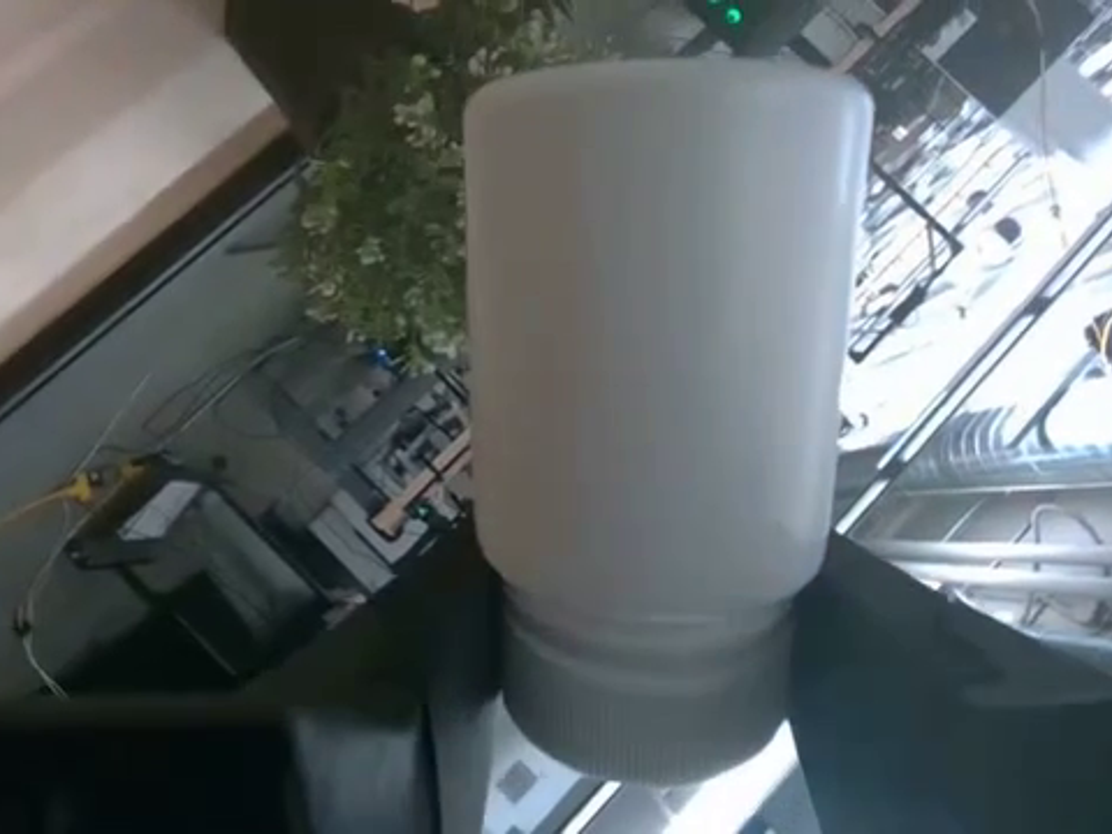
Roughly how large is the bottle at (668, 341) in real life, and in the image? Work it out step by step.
Actual size ~ 7.4 cm
Edges: (668, 61), (668, 781)
Size in pixels = 781 - 61 = 720 px
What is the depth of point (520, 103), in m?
0.073
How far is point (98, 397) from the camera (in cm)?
238.0
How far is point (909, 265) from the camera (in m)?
3.966
